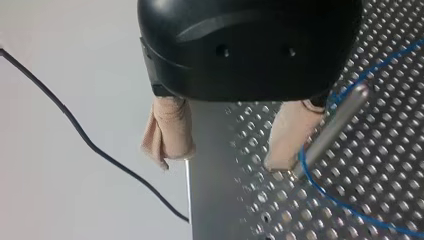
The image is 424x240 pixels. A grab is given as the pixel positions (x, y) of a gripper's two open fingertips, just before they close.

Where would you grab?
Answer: [[345, 139], [369, 111]]

